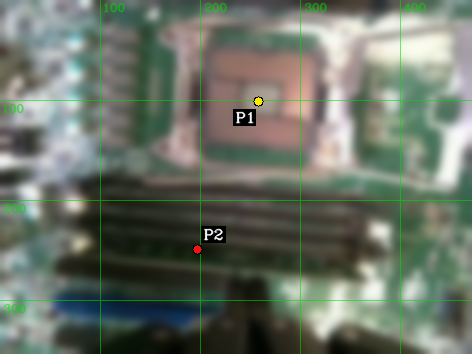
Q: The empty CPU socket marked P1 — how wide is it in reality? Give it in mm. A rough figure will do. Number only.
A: 57
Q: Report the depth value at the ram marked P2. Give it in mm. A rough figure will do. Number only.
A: 204
